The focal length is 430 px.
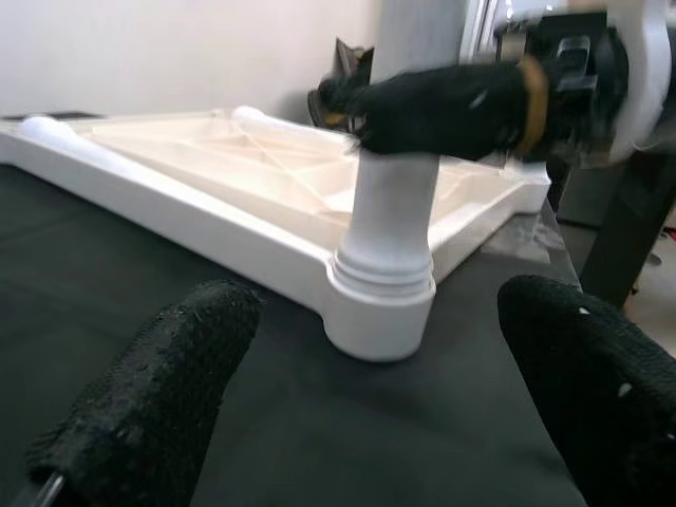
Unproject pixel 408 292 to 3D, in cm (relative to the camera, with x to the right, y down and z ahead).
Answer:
(3.8, 2.1, 24.1)

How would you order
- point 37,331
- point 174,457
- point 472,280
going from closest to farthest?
point 174,457 < point 37,331 < point 472,280

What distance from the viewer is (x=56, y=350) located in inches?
8.93

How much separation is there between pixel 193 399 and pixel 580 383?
0.208ft

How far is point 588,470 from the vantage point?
0.07m

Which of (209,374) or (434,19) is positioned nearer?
(209,374)

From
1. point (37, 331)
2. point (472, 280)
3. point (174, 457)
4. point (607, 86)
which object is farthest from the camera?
point (472, 280)

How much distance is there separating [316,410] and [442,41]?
186mm

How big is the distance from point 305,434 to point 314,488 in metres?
0.03

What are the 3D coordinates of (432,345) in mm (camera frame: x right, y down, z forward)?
(61, 60, 283)

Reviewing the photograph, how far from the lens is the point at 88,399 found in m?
0.06

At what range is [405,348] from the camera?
10.23 inches

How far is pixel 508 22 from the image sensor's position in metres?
0.19

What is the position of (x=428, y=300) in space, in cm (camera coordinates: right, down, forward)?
(5.1, 2.6, 25.0)

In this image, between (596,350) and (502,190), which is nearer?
(596,350)

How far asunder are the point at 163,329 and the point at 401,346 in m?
0.20

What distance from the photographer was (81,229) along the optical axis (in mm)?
344

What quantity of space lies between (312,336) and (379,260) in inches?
2.78

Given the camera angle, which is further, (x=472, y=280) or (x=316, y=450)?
(x=472, y=280)

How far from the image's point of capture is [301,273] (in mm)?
290

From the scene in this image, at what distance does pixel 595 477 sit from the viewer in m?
0.07

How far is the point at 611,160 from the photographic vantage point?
0.597ft
